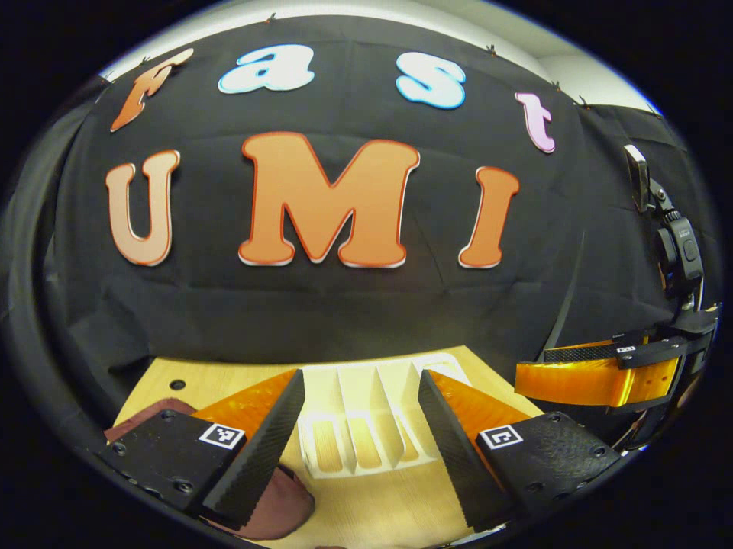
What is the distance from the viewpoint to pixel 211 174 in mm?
397

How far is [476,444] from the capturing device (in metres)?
0.06

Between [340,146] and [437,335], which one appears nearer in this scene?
[340,146]

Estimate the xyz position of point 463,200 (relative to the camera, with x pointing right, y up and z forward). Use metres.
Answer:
(0.260, 0.225, 0.591)

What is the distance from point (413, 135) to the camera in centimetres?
48.1

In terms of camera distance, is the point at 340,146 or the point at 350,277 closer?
the point at 340,146

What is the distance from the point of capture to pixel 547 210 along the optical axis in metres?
0.70

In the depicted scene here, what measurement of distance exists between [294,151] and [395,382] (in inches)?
23.49

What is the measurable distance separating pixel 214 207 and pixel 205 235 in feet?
0.25

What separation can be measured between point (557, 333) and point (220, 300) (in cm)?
141.2

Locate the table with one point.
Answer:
[395, 511]

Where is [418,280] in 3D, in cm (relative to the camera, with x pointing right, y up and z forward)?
(14.0, -2.0, 65.3)

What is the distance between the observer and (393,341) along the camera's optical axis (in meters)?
0.73

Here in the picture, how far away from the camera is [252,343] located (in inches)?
23.75

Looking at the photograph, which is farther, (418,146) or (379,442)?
(418,146)

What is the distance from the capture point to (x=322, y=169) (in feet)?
1.51

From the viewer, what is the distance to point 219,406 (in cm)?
8.4

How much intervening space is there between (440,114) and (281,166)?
0.42m
